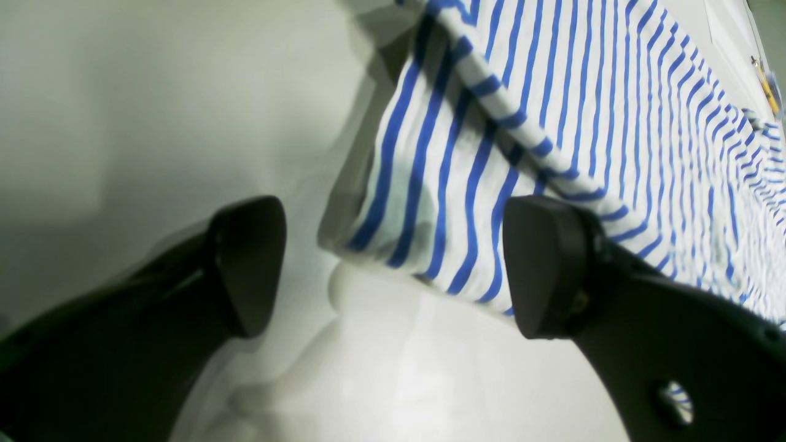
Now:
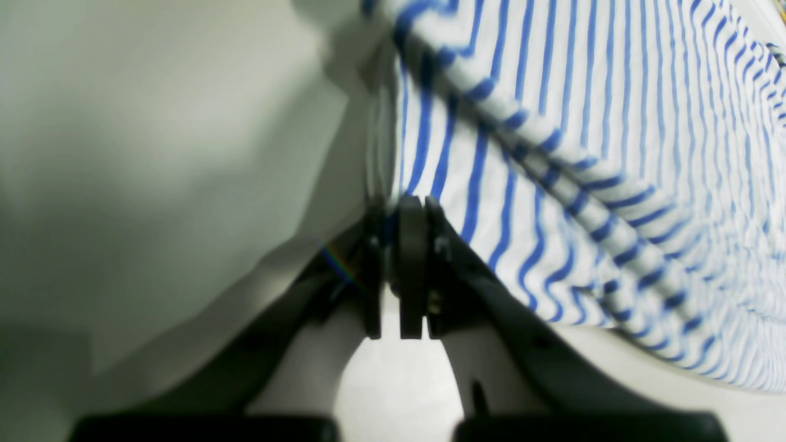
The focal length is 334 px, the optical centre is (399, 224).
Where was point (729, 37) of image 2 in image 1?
[704, 98]
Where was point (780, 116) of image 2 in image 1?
[747, 176]
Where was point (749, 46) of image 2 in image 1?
[723, 108]
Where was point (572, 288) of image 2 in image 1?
hidden
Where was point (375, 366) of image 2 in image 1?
[375, 344]
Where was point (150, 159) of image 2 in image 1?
[182, 92]
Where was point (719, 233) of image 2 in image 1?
[693, 271]
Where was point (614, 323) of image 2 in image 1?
hidden
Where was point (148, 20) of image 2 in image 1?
out of view
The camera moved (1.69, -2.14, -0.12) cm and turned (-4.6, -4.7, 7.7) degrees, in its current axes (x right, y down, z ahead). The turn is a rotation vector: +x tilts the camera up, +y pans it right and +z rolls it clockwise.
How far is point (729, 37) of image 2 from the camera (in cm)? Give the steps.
Same point in image 1: (704, 98)
Lens distortion: too large to triangulate
Depth ≈ 28.0 cm
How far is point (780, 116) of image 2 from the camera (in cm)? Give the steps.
Same point in image 1: (747, 176)
Lens distortion: too large to triangulate
Depth ≈ 29.9 cm
